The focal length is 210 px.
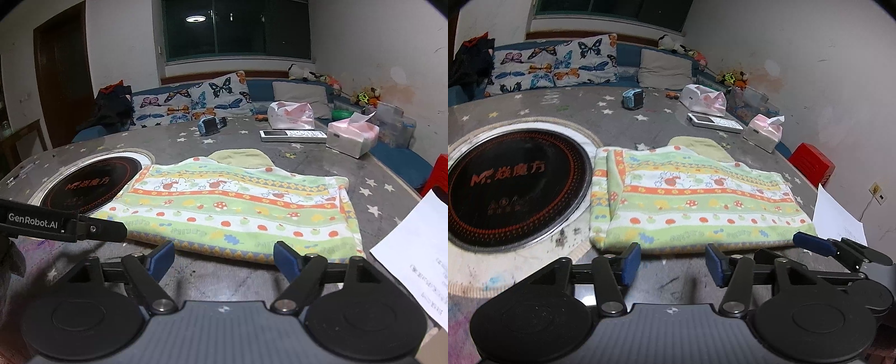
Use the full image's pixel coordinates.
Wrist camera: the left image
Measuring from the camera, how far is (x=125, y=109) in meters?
1.680

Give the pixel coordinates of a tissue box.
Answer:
(353, 137)

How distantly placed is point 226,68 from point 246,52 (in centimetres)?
47.2

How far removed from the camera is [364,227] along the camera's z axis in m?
0.210

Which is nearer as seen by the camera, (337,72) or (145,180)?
(145,180)

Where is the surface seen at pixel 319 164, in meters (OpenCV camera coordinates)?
(0.172, -0.052, 0.346)

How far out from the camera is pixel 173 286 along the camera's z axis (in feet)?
0.561

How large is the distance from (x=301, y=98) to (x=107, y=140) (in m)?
1.904

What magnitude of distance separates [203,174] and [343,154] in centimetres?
30.0

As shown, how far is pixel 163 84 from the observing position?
206.3 cm

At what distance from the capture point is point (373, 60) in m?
1.314

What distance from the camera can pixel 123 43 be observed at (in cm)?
159.1

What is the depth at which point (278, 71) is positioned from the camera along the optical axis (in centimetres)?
213.6

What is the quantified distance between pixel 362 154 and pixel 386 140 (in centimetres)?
132.1

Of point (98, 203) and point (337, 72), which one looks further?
point (337, 72)

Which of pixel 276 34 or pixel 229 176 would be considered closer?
pixel 229 176

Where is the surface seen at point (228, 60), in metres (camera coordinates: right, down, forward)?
(0.062, -1.685, 2.264)

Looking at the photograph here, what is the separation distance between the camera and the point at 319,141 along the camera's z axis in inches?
16.95
